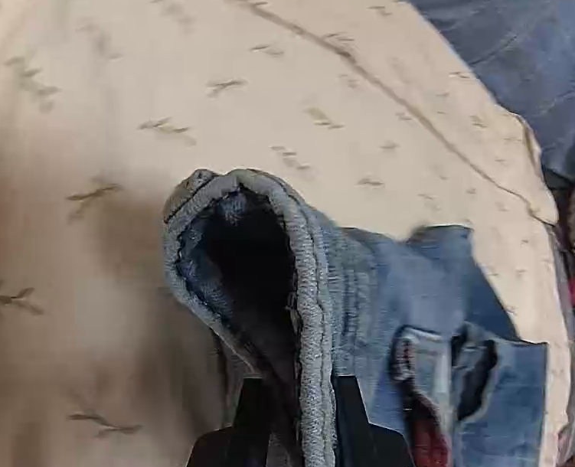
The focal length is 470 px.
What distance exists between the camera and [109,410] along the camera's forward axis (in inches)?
6.44

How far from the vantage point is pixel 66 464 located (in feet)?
0.477

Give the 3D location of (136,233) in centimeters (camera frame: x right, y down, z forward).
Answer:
(-6.3, -0.1, 19.2)

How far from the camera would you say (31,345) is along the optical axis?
15.0 centimetres

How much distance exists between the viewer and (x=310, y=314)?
0.098 m

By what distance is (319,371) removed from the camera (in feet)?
0.311

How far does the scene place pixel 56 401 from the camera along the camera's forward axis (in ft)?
0.493

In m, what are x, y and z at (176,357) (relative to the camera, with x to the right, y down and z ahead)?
(-0.047, 0.051, 0.190)

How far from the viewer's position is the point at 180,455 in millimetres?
178

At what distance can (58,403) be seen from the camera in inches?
5.94

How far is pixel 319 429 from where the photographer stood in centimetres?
8.9

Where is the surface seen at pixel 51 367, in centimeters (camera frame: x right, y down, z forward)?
(-8.6, 4.8, 15.3)
